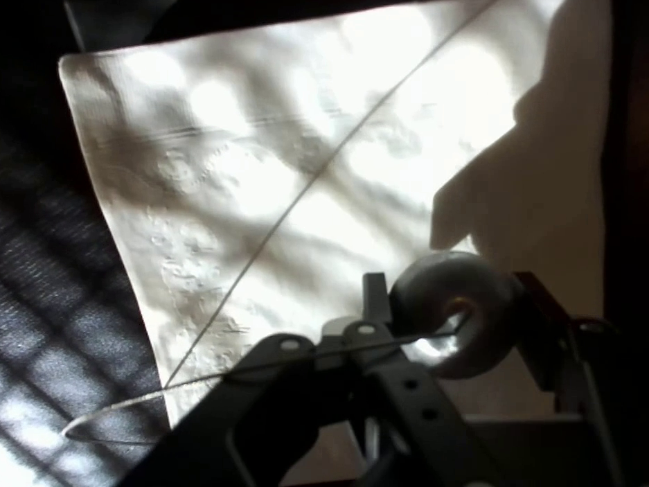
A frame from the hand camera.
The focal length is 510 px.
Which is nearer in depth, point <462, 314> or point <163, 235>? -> Point <462, 314> sits closer.
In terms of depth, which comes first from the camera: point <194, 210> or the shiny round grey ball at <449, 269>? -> The shiny round grey ball at <449, 269> is nearer the lens.
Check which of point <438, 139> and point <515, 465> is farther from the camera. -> Farther: point <438, 139>
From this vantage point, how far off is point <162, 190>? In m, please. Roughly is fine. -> The camera is 0.17 m from point <162, 190>.
